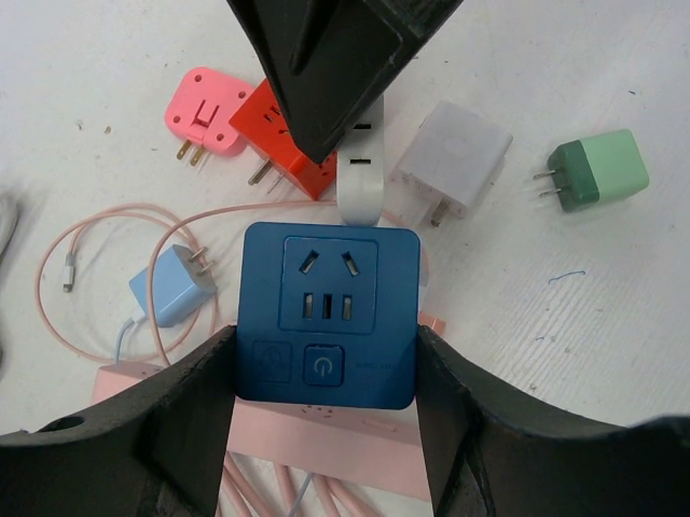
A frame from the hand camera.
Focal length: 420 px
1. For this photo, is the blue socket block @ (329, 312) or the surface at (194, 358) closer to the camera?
the surface at (194, 358)
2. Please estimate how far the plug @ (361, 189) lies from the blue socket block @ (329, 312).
1.7 inches
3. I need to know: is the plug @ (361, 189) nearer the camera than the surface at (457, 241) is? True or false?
true
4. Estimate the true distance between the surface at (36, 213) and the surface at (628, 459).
16.3 inches
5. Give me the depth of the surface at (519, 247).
11.0 inches
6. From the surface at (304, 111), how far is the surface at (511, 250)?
7.7 inches
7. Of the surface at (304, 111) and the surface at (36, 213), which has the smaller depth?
the surface at (304, 111)
